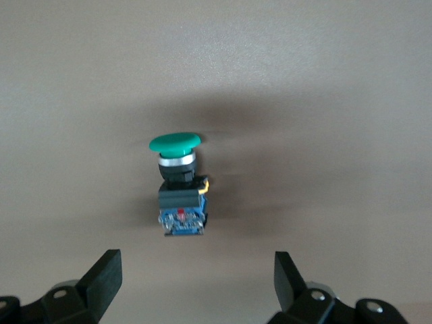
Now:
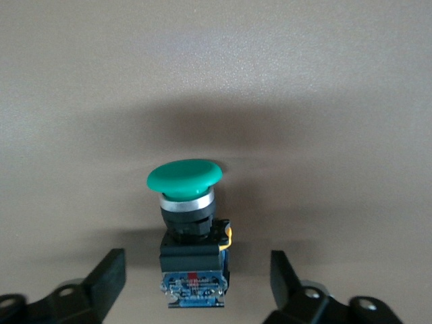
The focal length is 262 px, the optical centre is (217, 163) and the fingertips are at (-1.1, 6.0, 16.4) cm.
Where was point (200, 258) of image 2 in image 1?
[186, 198]
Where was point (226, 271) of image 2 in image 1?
[204, 210]
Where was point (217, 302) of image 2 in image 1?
[198, 231]
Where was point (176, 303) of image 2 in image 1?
[170, 233]
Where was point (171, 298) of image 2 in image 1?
[166, 229]
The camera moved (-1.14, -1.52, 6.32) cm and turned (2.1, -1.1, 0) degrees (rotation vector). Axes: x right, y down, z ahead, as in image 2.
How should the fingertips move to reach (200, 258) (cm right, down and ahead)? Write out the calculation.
Match in image 1: (186, 198)
Lens distortion: small
Corrected for the turn = (186, 198) rotated by (-2.1, 1.1, 0) degrees = (191, 208)
Shift in y = 208 - 258 = -50 px
Pixels from centre = 208 - 163 = 45 px
Depth = (focal length · move down - pixels from centre · move ahead) / shift = (262 · (-1.52) - 45 · 6.32) / (-50) = (-398.24 - 284.4) / (-50) = -682.64 / (-50) = 13.7 cm
Right of the camera = (x - centre x) · depth / focal length = (200 - 217) · 13.7 / 262 = -0.9 cm
Down from the camera = (y - centre y) · depth / focal length = (258 - 163) · 13.7 / 262 = 5.0 cm
From the fingertips = (right, down, depth) - fingertips = (-0.9, 5.0, 13.7) - (-1.1, 6.0, 16.4) = (0.2, -1.0, -2.7) cm
Would the fingertips close on that exact spot? maybe
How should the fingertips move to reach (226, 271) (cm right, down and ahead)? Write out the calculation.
Match in image 1: (204, 210)
Lens distortion: small
Corrected for the turn = (204, 210) rotated by (-2.1, 1.1, 0) degrees = (209, 220)
Shift in y = 220 - 271 = -51 px
Pixels from centre = 220 - 163 = 57 px
Depth = (focal length · move down - pixels from centre · move ahead) / shift = (262 · (-1.52) - 57 · 6.32) / (-51) = (-398.24 - 360.24) / (-51) = -758.48 / (-51) = 14.9 cm
Right of the camera = (x - centre x) · depth / focal length = (226 - 217) · 14.9 / 262 = 0.5 cm
Down from the camera = (y - centre y) · depth / focal length = (271 - 163) · 14.9 / 262 = 6.1 cm
From the fingertips = (right, down, depth) - fingertips = (0.5, 6.1, 14.9) - (-1.1, 6.0, 16.4) = (1.6, 0.1, -1.5) cm
Would the fingertips close on that exact spot? yes
